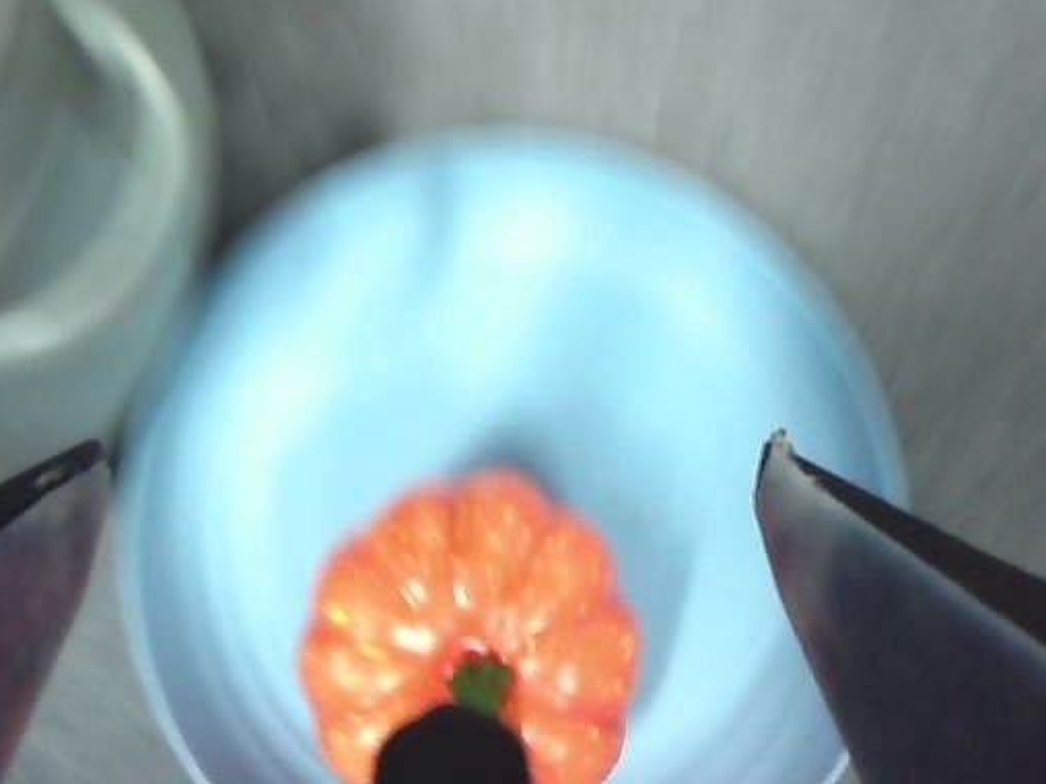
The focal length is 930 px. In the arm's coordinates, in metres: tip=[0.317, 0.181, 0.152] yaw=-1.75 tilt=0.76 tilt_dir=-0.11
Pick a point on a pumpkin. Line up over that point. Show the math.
Pumpkin: pixel (476, 597)
Where the gripper would land: (456, 538)
Gap right in the image: about 0.004 m
Gap up in the image: about -0.012 m
Image right, in the arm's axes = (cos(yaw), sin(yaw)) = (cos(-1.75), sin(-1.75)) = (-0.178, -0.984)
Image up, in the arm's axes = (-sin(yaw), cos(yaw)) = (0.984, -0.178)
Move = gap right * image right + gap up * image up = 0.004 * (-0.178, -0.984) + (-0.012) * (0.984, -0.178) = (-0.013, -0.002) m
New position = tip + move = (0.317, 0.181) + (-0.013, -0.002) = (0.304, 0.179) m
Length of the move = sqrt((-0.013)^2 + (-0.002)^2) = 0.013 m
Lined up already (within 0.02 m)? 0.013 < 0.02, so yes
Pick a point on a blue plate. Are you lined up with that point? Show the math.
Blue plate: pixel (546, 301)
Where the gripper would land: (456, 538)
Gap right in the image: about 0.026 m
Gap up in the image: about 0.076 m
Image right, in the arm's axes = (cos(yaw), sin(yaw)) = (cos(-1.75), sin(-1.75)) = (-0.178, -0.984)
Image up, in the arm's axes = (-sin(yaw), cos(yaw)) = (0.984, -0.178)
Move = gap right * image right + gap up * image up = 0.026 * (-0.178, -0.984) + 0.076 * (0.984, -0.178) = (0.070, -0.039) m
New position = tip + move = (0.317, 0.181) + (0.070, -0.039) = (0.387, 0.142) m
Length of the move = sqrt(0.070^2 + (-0.039)^2) = 0.080 m
Lined up (within 0.02 m)? 0.080 >= 0.02, so no
